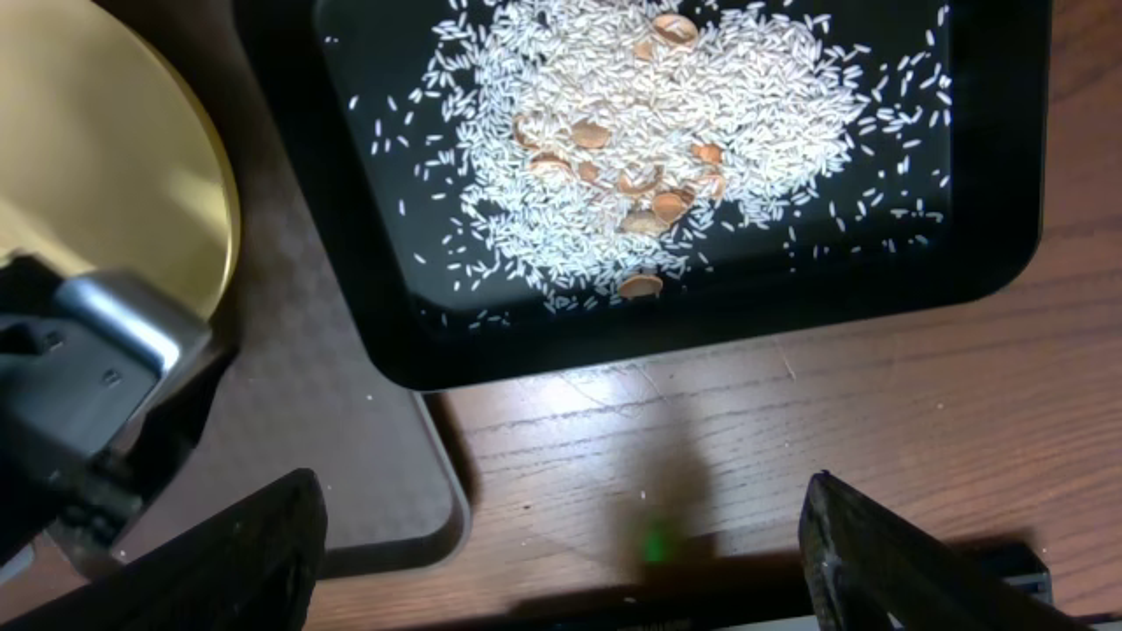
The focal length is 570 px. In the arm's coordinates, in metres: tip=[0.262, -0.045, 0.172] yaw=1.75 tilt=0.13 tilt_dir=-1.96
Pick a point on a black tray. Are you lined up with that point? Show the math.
Black tray: at (337, 49)
Where the gripper would land: (600, 250)
Offset right in the picture ≈ -0.117 m
Offset up in the picture ≈ 0.086 m
Picture right, in the arm's axes = (cos(yaw), sin(yaw)) = (cos(1.75), sin(1.75)) = (-0.178, 0.984)
Picture up, in the arm's axes = (-sin(yaw), cos(yaw)) = (-0.984, -0.178)
Move = offset right × picture right + offset up × picture up = -0.117 × (-0.178, 0.984) + 0.086 × (-0.984, -0.178) = (-0.064, -0.130) m
Target = tip + move = (0.262, -0.045) + (-0.064, -0.130) = (0.198, -0.175) m
Length of the move = √((-0.064)² + (-0.130)²) = 0.145 m
Lined up (within 0.02 m)? 0.145 ≥ 0.02, so no
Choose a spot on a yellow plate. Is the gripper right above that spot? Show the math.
Yellow plate: at (118, 195)
Where the gripper would land: (600, 250)
Offset right in the picture ≈ -0.246 m
Offset up in the picture ≈ 0.020 m
Picture right, in the arm's axes = (cos(yaw), sin(yaw)) = (cos(1.75), sin(1.75)) = (-0.178, 0.984)
Picture up, in the arm's axes = (-sin(yaw), cos(yaw)) = (-0.984, -0.178)
Move = offset right × picture right + offset up × picture up = -0.246 × (-0.178, 0.984) + 0.020 × (-0.984, -0.178) = (0.024, -0.246) m
Target = tip + move = (0.262, -0.045) + (0.024, -0.246) = (0.286, -0.291) m
Length of the move = √(0.024² + (-0.246)²) = 0.247 m
Lined up (within 0.02 m)? 0.247 ≥ 0.02, so no
